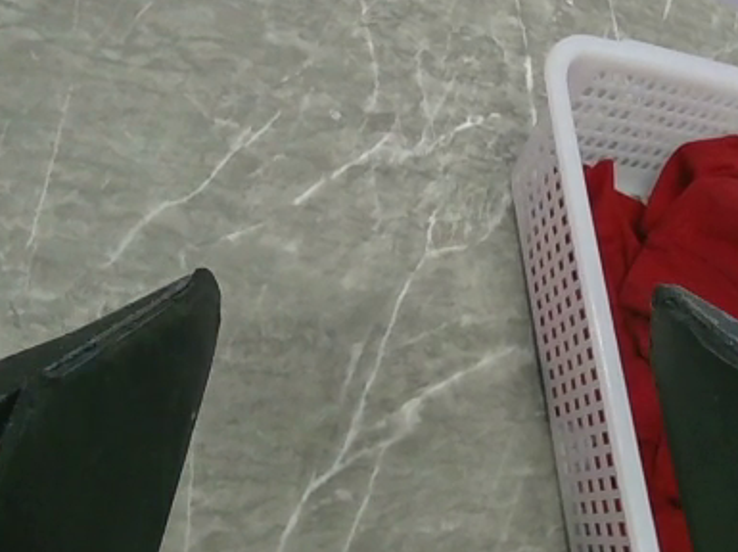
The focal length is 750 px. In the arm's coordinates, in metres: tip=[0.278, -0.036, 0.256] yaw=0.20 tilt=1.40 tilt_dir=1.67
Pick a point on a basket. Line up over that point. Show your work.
Basket: at (627, 98)
Spot straight below the gripper: (177, 466)
Offset right in the image ≈ 0.216 m
Offset up in the image ≈ 0.230 m
Image right, in the arm's axes = (cos(yaw), sin(yaw)) = (cos(0.20), sin(0.20)) = (0.980, 0.199)
Image up, in the arm's axes = (-sin(yaw), cos(yaw)) = (-0.199, 0.980)
Move = offset right · image right + offset up · image up = 0.216 · (0.980, 0.199) + 0.230 · (-0.199, 0.980) = (0.166, 0.268) m
New position = tip + move = (0.278, -0.036) + (0.166, 0.268) = (0.444, 0.232) m
Distance to move = √(0.166² + 0.268²) = 0.315 m
Lined up before moving (within 0.02 m)? 0.315 ≥ 0.02, so no
